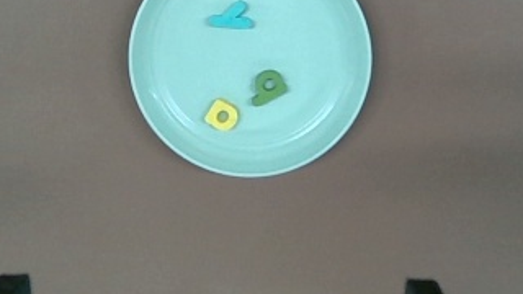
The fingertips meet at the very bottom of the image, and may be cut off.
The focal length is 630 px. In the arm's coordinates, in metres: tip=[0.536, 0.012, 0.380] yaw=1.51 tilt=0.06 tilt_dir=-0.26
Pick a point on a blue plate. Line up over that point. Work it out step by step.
Blue plate: at (249, 59)
Spot straight below the gripper: (253, 54)
Error right in the picture ~ -0.005 m
Error up in the picture ~ -0.004 m
Picture right, in the arm's axes = (cos(yaw), sin(yaw)) = (cos(1.51), sin(1.51)) = (0.061, 0.998)
Picture up, in the arm's axes = (-sin(yaw), cos(yaw)) = (-0.998, 0.061)
Move = error right * picture right + error up * picture up = -0.005 * (0.061, 0.998) + (-0.004) * (-0.998, 0.061) = (0.004, -0.005) m
Target = tip + move = (0.536, 0.012) + (0.004, -0.005) = (0.540, 0.007) m
Distance to move = sqrt(0.004**2 + (-0.005)**2) = 0.006 m
Lined up before the move (within 0.02 m)? 0.006 < 0.02, so yes
